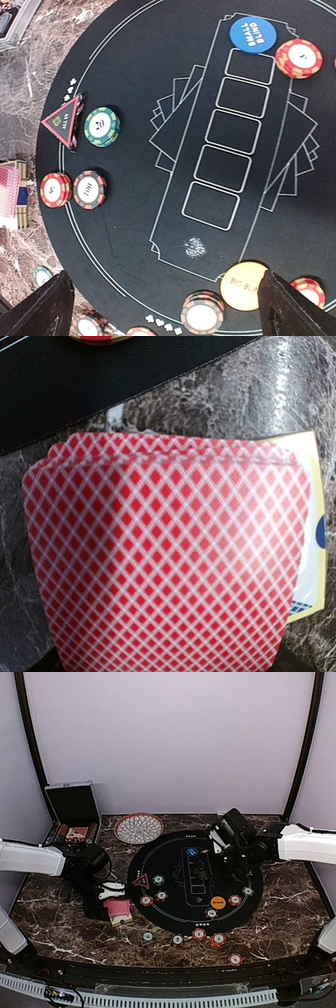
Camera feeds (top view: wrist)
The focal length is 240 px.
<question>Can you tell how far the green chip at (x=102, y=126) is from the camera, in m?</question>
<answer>0.241 m</answer>
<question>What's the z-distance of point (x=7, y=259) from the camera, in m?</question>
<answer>0.288 m</answer>
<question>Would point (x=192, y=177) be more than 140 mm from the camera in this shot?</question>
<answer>yes</answer>
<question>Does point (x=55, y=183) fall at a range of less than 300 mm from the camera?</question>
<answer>yes</answer>
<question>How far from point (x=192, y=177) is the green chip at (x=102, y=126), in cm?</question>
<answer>10.7 cm</answer>
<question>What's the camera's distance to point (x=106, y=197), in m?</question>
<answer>0.243 m</answer>
